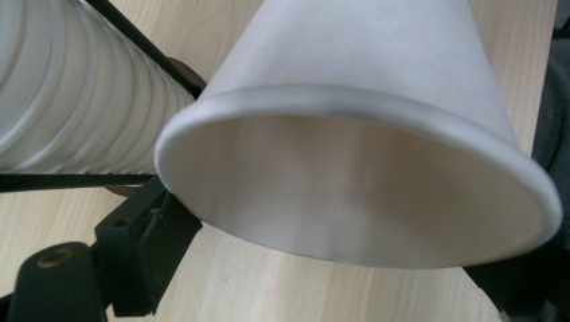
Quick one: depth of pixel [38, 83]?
Approximately 9.3 centimetres.
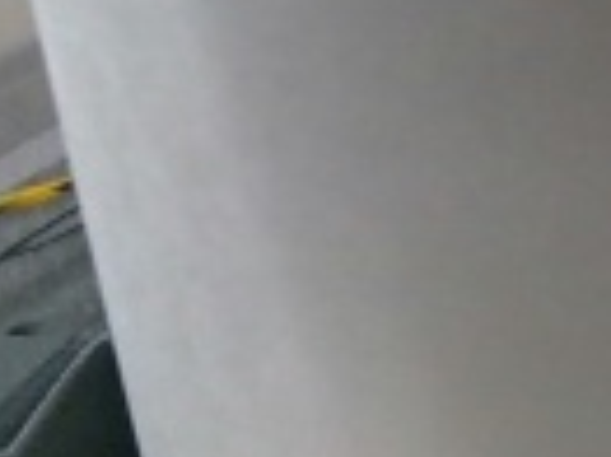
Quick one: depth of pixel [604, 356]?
Approximately 4.6 centimetres.
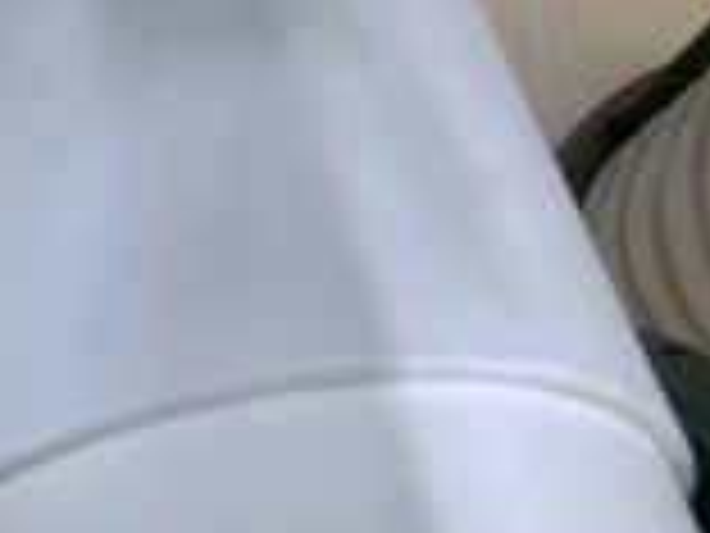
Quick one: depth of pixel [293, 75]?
Approximately 7.0 centimetres.
